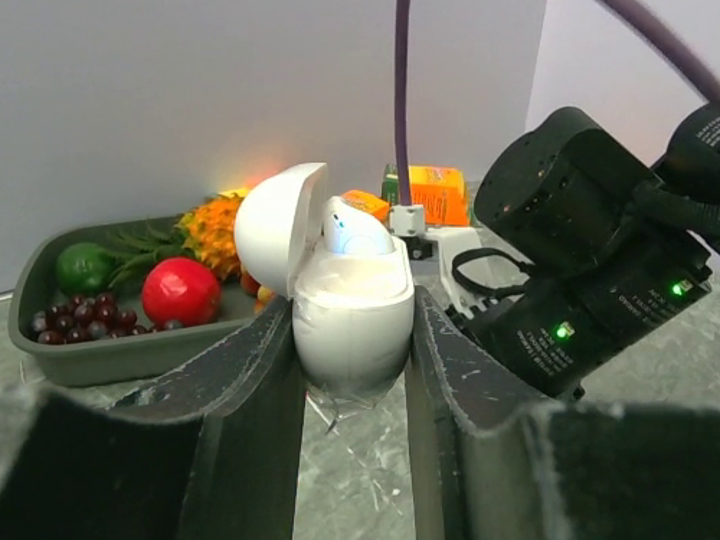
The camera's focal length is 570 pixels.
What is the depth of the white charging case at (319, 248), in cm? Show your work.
True size ≈ 4.7 cm
Edge pixels: (278, 174), (394, 379)
Apparent size = √((394 − 278)² + (379 − 174)²) = 236 px
Depth = focal length × true size / apparent size = 570 × 4.7 / 236 = 11.4 cm
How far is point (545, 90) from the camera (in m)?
1.02
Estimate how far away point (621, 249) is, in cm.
27.2
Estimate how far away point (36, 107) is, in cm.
62.9
